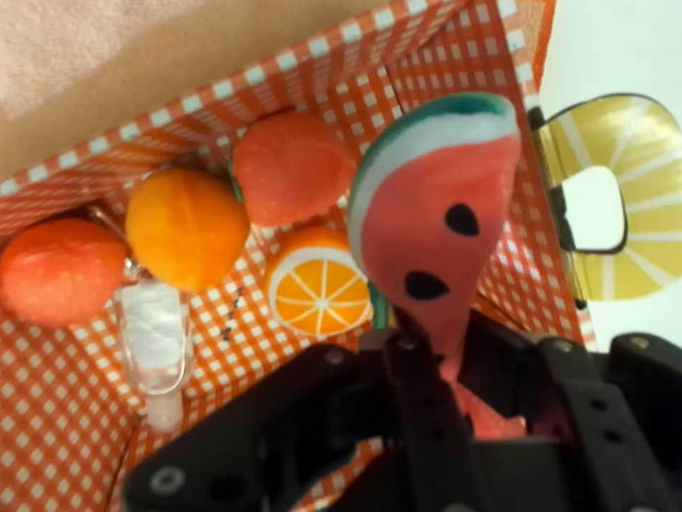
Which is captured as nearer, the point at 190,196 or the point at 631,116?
the point at 631,116

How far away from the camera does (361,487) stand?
3.42 inches

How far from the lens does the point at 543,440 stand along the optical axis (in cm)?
9.3

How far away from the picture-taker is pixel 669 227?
181 millimetres

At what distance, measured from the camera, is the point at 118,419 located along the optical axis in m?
0.294

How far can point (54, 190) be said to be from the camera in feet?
0.597

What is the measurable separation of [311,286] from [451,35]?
0.389 feet

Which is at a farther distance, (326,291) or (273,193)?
(326,291)

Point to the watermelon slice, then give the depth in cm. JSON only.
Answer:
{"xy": [435, 214], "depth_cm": 13.2}

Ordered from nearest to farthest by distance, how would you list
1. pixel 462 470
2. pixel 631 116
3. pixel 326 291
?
pixel 462 470 → pixel 631 116 → pixel 326 291

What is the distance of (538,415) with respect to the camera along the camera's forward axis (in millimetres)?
95

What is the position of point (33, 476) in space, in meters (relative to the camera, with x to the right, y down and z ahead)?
(-0.139, 0.100, 0.231)

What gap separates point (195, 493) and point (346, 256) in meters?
0.163

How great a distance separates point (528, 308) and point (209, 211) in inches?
5.99

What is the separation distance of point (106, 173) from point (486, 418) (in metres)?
0.160

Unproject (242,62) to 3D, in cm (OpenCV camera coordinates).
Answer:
(-4.6, -9.1, 24.5)

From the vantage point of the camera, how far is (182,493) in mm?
82

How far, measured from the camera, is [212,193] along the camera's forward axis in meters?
0.229
